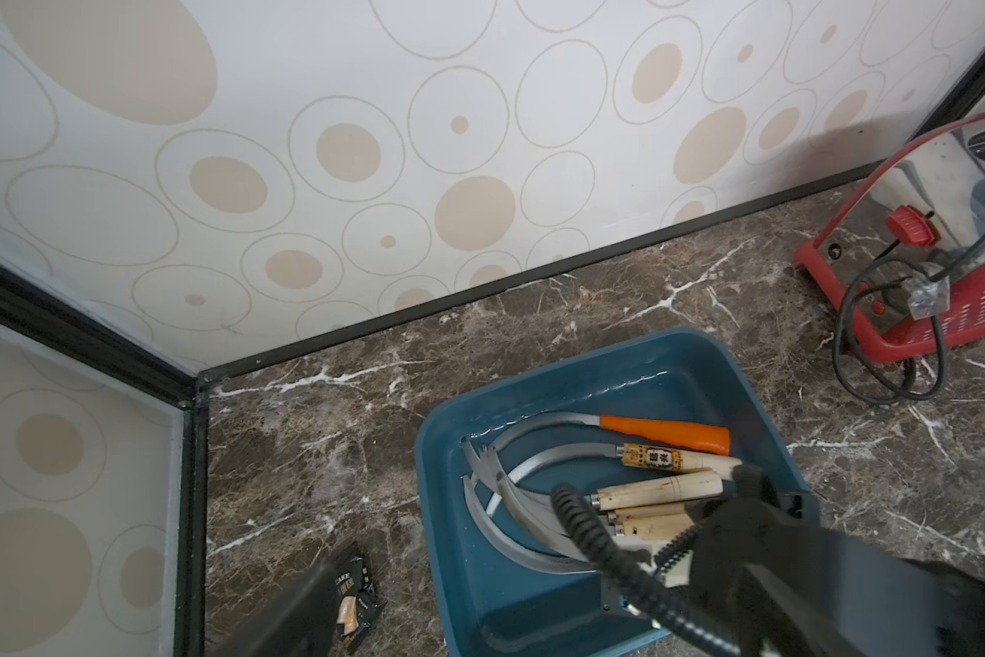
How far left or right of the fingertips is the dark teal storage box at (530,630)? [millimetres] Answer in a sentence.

The left/right displacement of the dark teal storage box relative to the tool tip is 5 mm to the left.

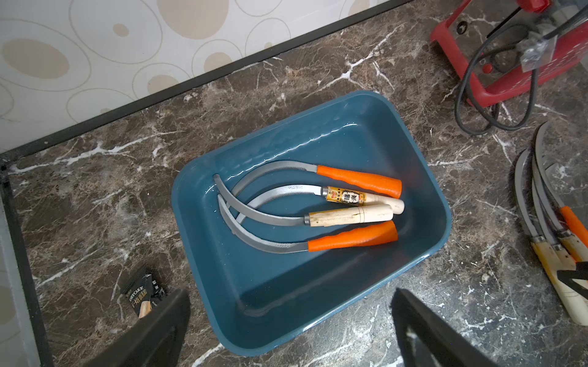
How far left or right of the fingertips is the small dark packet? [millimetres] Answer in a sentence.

The left/right displacement of the small dark packet relative to the tool tip is 210 mm to the left.

